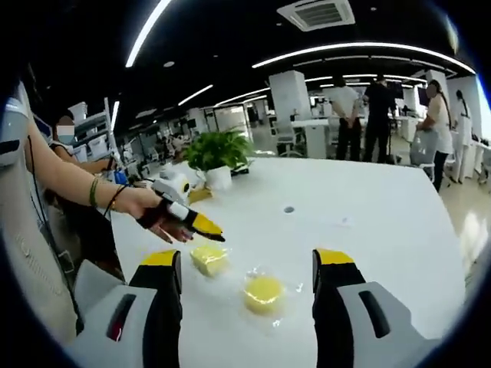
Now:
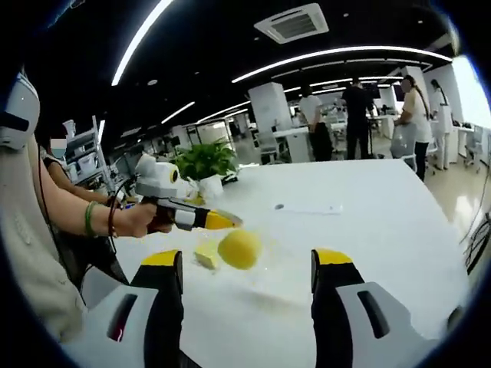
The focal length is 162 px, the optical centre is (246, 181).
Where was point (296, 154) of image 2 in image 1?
[313, 146]
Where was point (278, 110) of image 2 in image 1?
[298, 99]
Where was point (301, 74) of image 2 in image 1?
[324, 65]
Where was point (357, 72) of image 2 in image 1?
[382, 69]
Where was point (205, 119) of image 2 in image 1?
[223, 103]
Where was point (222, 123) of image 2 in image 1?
[241, 108]
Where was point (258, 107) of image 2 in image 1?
[277, 95]
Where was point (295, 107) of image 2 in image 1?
[316, 98]
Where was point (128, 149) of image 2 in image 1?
[143, 130]
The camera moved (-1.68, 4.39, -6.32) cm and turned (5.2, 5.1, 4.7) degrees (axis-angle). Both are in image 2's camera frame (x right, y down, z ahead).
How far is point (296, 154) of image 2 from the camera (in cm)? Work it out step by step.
In image 1: (313, 146)
Lens distortion: too large to triangulate
Depth: about 328.3 cm
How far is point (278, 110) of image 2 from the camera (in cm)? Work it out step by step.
In image 1: (298, 99)
Lens distortion: too large to triangulate
Depth: about 506.1 cm
